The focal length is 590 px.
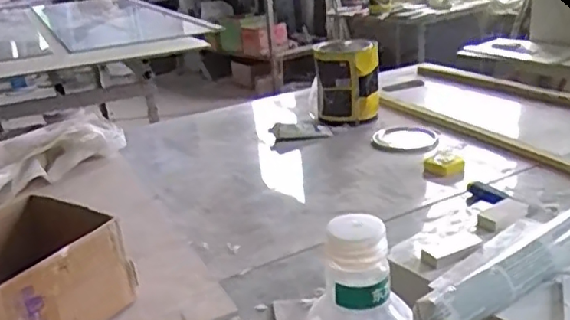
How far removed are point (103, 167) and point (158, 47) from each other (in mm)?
1336

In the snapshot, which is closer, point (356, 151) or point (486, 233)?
point (486, 233)

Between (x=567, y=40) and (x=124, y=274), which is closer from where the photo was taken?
(x=124, y=274)

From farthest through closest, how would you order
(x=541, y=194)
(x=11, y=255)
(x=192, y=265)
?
(x=541, y=194)
(x=192, y=265)
(x=11, y=255)

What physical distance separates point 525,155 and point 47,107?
2.049 meters

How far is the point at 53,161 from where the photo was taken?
1.064m

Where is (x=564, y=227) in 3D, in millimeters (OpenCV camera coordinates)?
(304, 74, 640)

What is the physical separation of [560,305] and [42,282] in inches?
19.72

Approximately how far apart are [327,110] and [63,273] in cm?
81.6

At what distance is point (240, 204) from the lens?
97.2 centimetres

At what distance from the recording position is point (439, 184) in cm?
101.2

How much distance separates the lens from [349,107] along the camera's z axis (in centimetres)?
130.4

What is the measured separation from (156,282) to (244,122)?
0.746 m

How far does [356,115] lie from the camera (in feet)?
4.299

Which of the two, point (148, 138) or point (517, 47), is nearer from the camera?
point (148, 138)

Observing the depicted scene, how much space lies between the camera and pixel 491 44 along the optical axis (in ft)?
7.765

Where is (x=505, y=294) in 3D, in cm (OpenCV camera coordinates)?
(20.9, 12.7, 55.7)

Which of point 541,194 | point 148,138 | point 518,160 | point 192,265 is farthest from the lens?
point 148,138

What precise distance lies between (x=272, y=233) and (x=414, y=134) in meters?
0.467

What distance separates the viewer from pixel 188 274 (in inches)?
29.17

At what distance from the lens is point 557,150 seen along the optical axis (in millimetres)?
1091

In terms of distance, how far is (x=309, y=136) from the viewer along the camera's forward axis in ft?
4.227

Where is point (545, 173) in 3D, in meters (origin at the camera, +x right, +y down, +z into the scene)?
(0.453, 0.023, 1.022)
